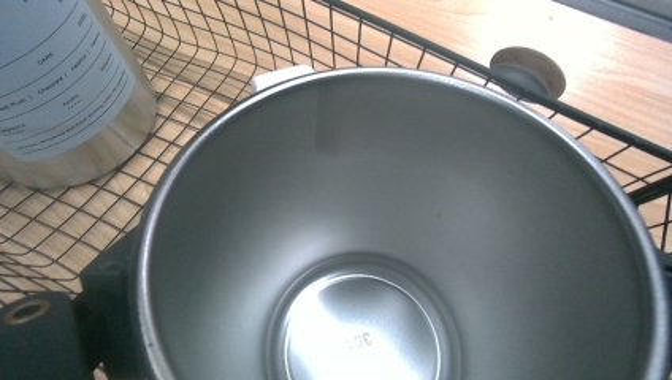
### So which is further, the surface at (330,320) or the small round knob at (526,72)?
The small round knob at (526,72)

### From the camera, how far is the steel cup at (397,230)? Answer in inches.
4.8 in

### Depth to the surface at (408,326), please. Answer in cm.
12.4 cm

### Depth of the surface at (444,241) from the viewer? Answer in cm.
11.2 cm

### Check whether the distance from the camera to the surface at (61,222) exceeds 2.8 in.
Yes

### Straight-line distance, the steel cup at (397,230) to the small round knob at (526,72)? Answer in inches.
7.5 in

